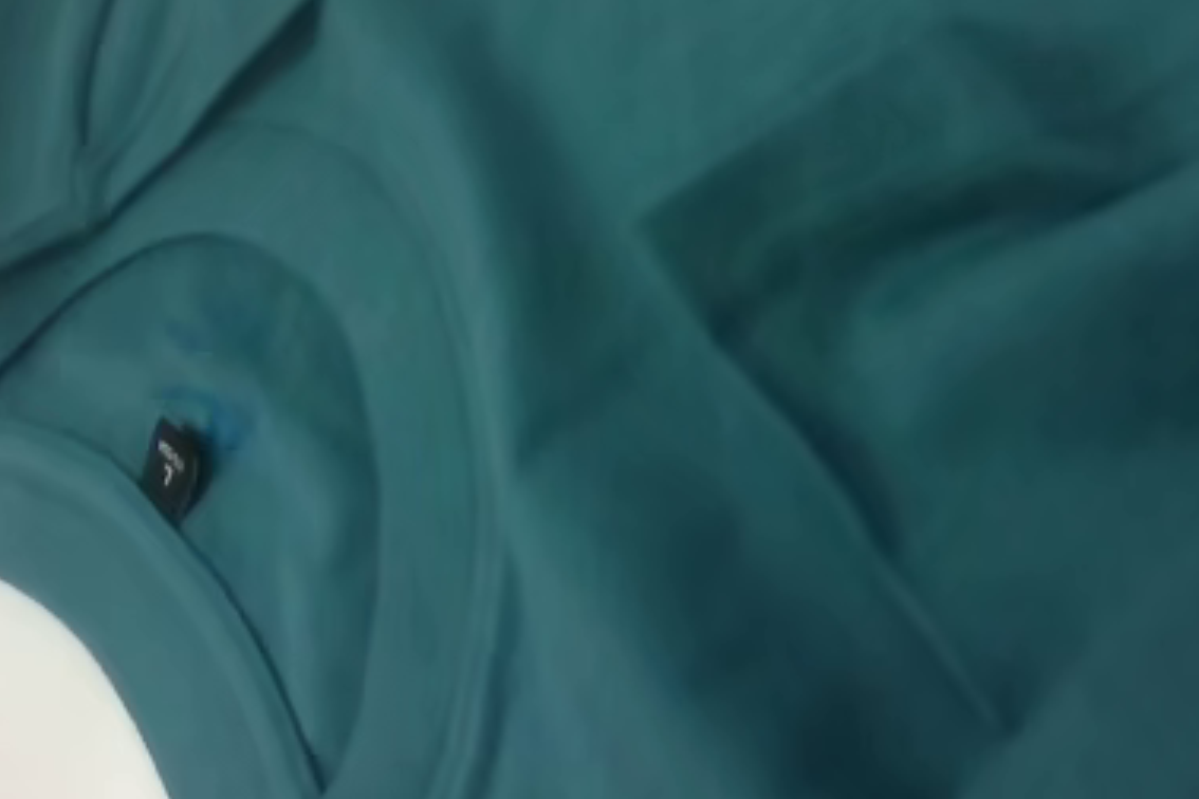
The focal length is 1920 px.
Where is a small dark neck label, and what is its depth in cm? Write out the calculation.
Position in the image: (169, 480)
Edge pixels: (163, 512), (185, 429)
Size in pixels = √((185 − 163)² + (512 − 429)²) = 86 px
Actual size ≈ 1.5 cm
Distance from the camera = focal length × actual size ÷ size in pixels = 1920 × 1.5 ÷ 86 = 33.5 cm
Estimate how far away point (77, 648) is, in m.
0.362
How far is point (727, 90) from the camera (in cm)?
29.2
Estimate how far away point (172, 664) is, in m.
0.339
